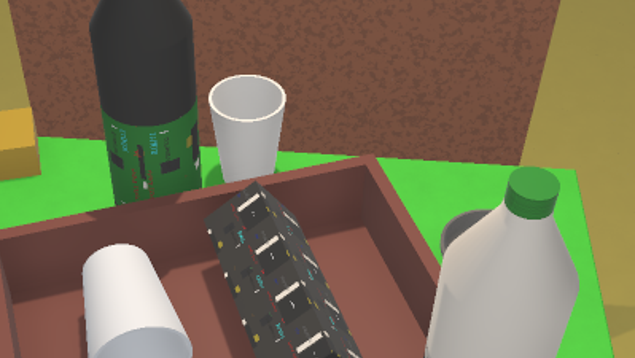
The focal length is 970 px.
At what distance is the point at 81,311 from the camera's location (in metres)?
0.88

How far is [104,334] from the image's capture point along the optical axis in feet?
2.52

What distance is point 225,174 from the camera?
101.6 cm

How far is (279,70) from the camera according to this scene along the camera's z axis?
1346 mm

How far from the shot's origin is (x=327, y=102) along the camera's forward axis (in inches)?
54.28

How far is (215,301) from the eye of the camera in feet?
2.95

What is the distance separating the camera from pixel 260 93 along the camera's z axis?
1005 millimetres

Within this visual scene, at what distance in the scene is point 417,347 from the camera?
87.0 centimetres
